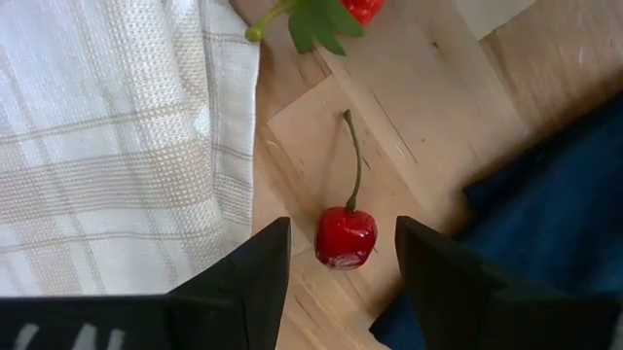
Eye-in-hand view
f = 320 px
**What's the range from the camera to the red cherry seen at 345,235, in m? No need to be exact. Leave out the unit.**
0.11

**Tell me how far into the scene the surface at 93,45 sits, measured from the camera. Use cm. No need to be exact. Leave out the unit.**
9

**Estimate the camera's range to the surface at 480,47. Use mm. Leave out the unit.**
103

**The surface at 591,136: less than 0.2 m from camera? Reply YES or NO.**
YES

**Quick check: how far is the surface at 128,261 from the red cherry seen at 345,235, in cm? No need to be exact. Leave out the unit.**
8

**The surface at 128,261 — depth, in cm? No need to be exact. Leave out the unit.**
12

